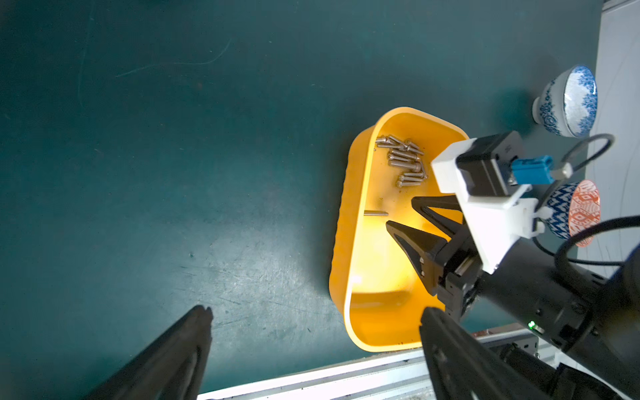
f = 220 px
Say the depth of the screw at (412, 165). I need it in inches.
Answer: 12.1
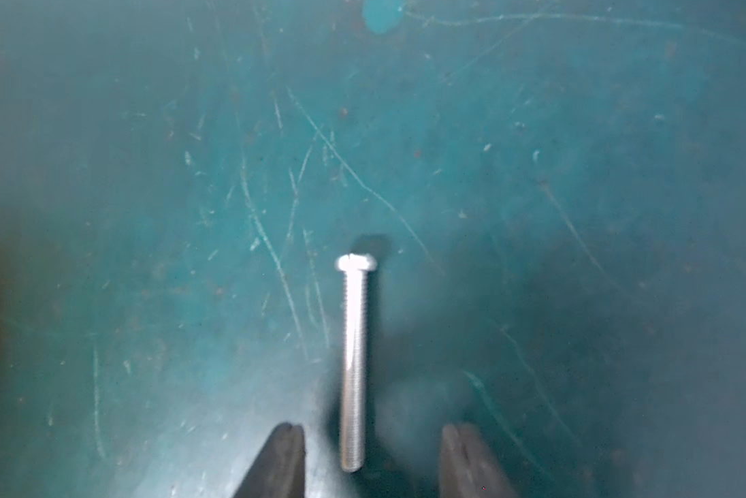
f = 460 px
Say the depth of the screw at (355, 266). I need it in inches.
Answer: 4.2
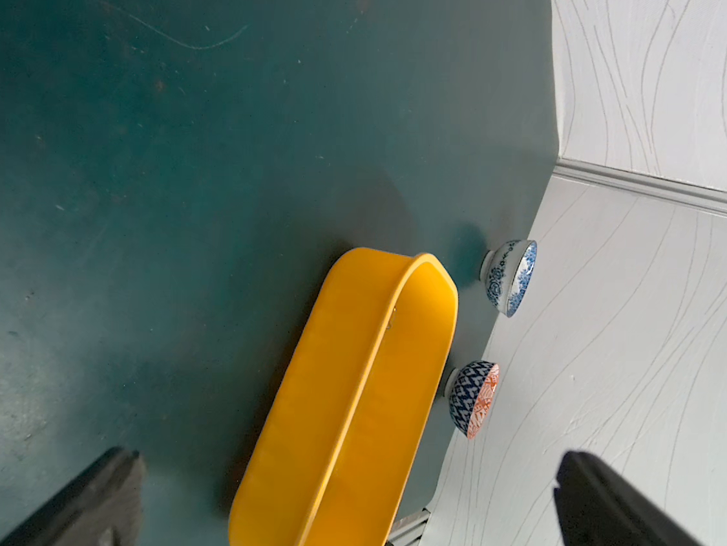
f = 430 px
Say the depth of the yellow storage box at (320, 492). I need it in inches.
Answer: 9.5
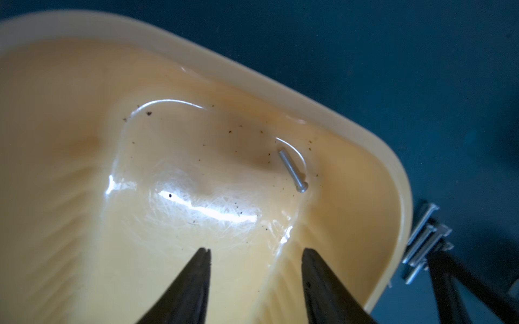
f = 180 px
Say the depth of the screw at (301, 186). I need it in inches.
Answer: 5.3
